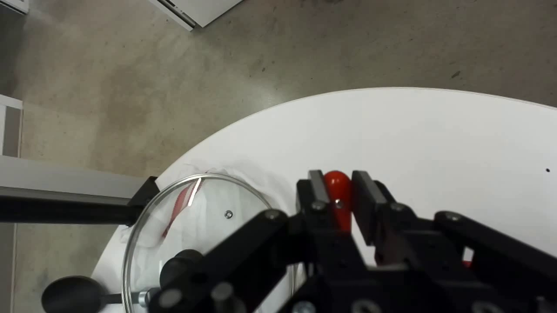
In terms of distance to the camera, between the spot at 191,256 and the spot at 217,61 the larger belongs to the spot at 217,61.
The actual distance between the spot at 372,50 and the spot at 191,256 is close to 4 ft.
The spot at 30,301 and the spot at 211,194 are 9 ft apart.
Between the spot at 53,98 and the spot at 211,194, the greater distance from the camera belongs to the spot at 53,98.
